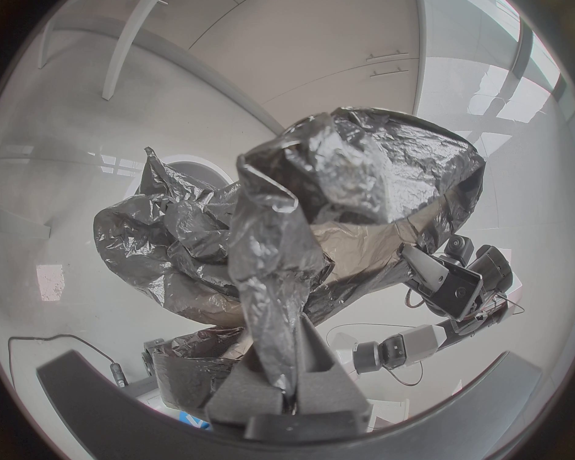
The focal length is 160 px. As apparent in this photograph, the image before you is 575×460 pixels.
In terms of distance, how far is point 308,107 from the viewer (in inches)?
23.90

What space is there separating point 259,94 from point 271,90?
2.24 inches

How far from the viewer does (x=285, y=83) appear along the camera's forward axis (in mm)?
472

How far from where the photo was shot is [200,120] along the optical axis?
461 mm

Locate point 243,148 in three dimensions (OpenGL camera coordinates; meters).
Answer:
(-0.201, 0.373, -0.665)

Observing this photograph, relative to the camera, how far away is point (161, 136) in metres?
0.35

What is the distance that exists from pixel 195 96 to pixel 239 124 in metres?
0.24

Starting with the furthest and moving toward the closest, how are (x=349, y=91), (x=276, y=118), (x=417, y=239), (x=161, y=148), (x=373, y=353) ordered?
(x=276, y=118)
(x=349, y=91)
(x=161, y=148)
(x=373, y=353)
(x=417, y=239)

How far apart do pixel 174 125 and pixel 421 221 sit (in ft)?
2.11

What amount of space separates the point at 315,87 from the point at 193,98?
47.3cm

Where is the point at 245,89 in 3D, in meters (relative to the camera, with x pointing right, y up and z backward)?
(-0.168, 0.559, -0.488)

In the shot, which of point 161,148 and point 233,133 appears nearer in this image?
point 161,148

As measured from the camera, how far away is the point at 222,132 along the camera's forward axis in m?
0.56

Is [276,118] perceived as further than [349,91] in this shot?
Yes

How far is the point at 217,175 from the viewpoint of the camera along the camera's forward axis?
0.28 m

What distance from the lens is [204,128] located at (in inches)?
18.92

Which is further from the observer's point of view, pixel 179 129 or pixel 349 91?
pixel 349 91

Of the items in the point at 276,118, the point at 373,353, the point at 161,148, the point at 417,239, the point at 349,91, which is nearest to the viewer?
the point at 417,239

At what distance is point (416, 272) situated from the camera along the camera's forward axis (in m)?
0.12

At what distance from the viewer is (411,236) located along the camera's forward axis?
12.2cm

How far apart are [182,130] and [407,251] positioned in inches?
25.22

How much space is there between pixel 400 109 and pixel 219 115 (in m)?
0.83

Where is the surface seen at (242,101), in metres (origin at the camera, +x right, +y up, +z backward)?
(-0.215, 0.609, -0.607)
